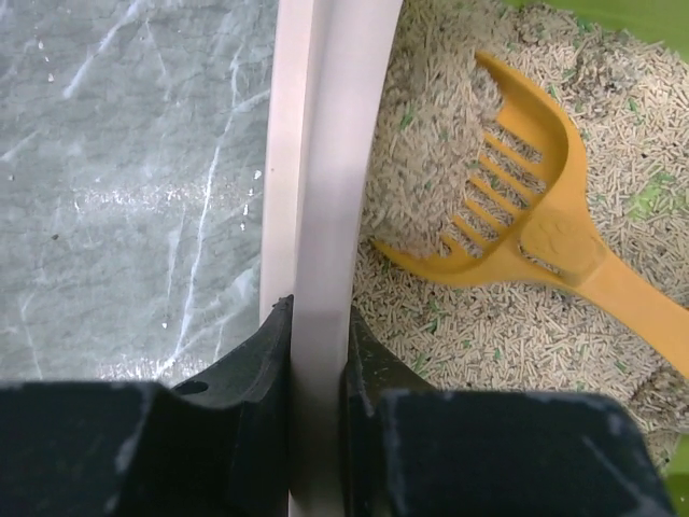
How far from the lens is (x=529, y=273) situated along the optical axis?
18.2 cm

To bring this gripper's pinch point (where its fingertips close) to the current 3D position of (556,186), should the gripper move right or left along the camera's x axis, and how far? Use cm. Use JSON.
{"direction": "right", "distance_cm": 9.7}

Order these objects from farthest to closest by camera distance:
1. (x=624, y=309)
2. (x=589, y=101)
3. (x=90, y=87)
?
1. (x=589, y=101)
2. (x=90, y=87)
3. (x=624, y=309)

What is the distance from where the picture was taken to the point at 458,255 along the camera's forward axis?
0.217m

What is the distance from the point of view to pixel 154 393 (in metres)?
0.037

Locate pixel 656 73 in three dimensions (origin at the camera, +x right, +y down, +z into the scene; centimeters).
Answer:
(17.9, -10.7, 23.9)

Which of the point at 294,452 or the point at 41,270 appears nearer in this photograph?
the point at 294,452

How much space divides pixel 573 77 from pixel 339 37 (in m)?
0.201

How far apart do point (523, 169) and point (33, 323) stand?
268 millimetres

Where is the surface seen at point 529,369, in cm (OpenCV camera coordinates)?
(10.6, 6.2, 23.8)

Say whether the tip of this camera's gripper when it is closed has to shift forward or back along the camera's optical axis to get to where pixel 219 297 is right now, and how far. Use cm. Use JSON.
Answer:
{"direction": "forward", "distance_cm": 7.9}

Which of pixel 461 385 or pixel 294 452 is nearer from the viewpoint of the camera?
pixel 294 452

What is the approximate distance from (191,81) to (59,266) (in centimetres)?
11.8

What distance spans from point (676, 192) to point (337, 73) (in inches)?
10.06

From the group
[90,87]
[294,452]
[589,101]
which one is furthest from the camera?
[589,101]

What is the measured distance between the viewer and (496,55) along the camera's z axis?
225mm

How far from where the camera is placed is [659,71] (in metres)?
0.239

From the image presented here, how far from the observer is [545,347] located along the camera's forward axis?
239 millimetres

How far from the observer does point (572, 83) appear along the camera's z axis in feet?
0.759

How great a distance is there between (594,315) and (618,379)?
46 mm

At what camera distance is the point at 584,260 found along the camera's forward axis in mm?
169

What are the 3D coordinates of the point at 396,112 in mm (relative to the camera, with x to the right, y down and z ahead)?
(28, -76, 216)

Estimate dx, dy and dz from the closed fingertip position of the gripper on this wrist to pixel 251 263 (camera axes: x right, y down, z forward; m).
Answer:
(-0.044, -0.017, 0.080)

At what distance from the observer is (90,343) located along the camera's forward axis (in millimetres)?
220

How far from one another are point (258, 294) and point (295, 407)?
0.453ft

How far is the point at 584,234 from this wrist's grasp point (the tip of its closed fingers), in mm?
110

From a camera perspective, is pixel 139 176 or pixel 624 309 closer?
pixel 624 309
